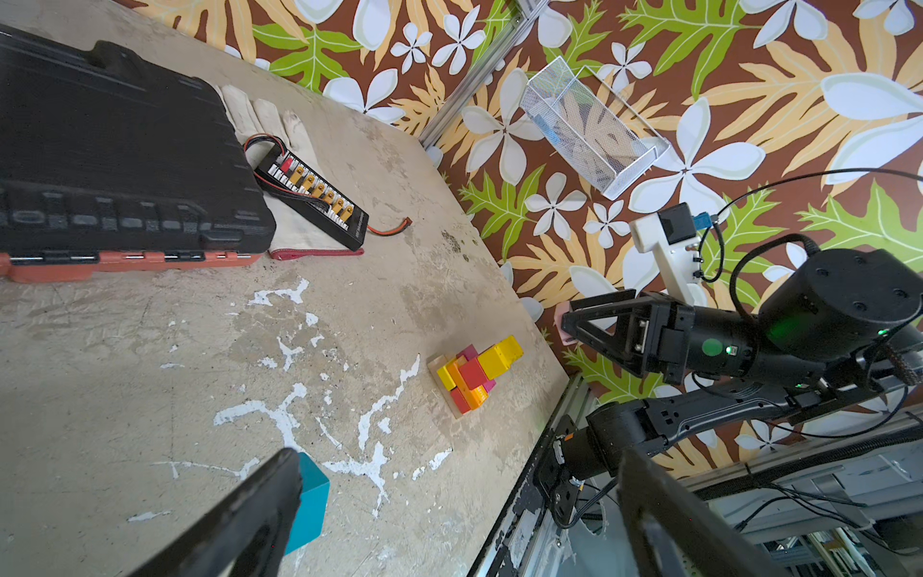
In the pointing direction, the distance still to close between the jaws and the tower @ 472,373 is 24 cm.
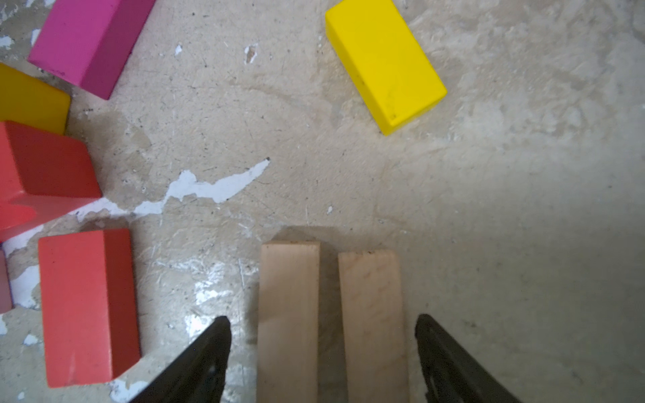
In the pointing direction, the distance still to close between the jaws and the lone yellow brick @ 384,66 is 5 cm.
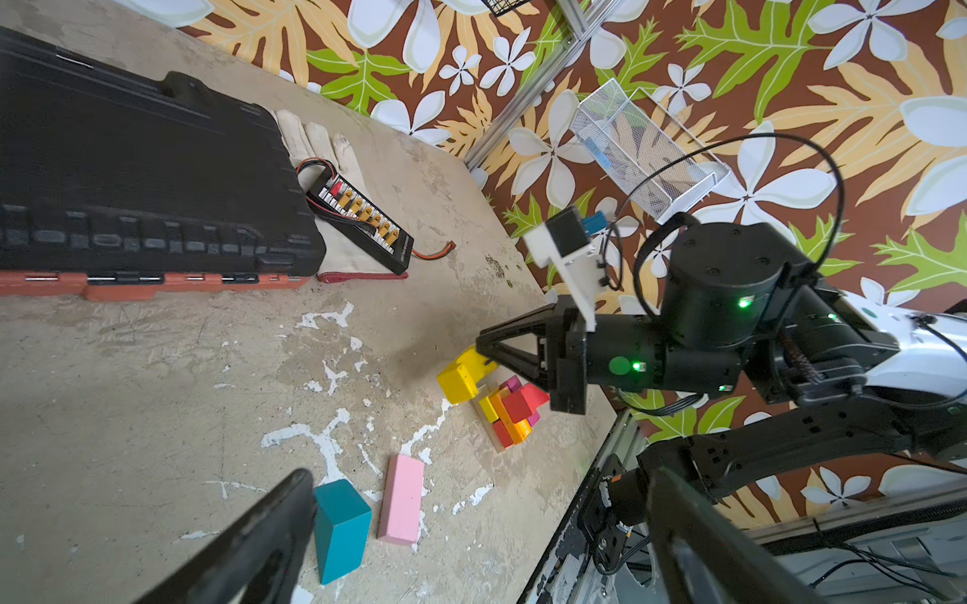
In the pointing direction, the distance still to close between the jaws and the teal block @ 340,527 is 8 cm.
